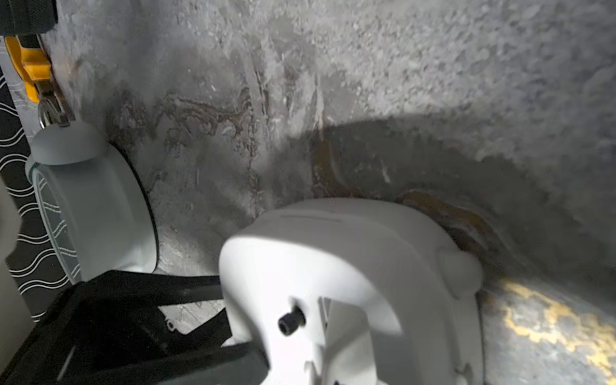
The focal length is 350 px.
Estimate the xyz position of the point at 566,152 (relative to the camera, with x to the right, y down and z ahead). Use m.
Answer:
(0.062, -0.009, 0.082)

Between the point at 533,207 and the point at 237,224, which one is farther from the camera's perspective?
the point at 237,224

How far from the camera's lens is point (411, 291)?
86 millimetres

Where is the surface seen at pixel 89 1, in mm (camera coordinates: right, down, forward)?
(-153, -124, 253)

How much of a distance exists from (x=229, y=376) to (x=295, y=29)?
120 millimetres

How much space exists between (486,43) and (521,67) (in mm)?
10

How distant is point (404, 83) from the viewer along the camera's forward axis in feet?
0.348

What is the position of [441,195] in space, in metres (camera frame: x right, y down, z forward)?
(0.041, 0.001, 0.107)

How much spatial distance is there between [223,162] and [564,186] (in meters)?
0.150

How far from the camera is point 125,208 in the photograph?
0.873 ft

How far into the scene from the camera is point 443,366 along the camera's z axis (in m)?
0.087

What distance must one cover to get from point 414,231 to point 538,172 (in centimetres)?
3.4

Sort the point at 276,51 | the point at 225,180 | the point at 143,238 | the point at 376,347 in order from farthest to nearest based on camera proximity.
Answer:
1. the point at 143,238
2. the point at 225,180
3. the point at 276,51
4. the point at 376,347

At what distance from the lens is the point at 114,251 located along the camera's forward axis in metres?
0.264

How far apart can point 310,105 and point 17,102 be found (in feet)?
1.994

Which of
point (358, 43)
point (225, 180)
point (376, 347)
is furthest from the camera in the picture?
point (225, 180)

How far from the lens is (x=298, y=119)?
0.141m

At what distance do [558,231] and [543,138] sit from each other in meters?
0.023

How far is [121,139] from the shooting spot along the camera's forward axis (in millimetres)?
281

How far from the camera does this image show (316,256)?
0.311 feet

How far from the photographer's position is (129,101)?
0.251m

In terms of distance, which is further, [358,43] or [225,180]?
[225,180]
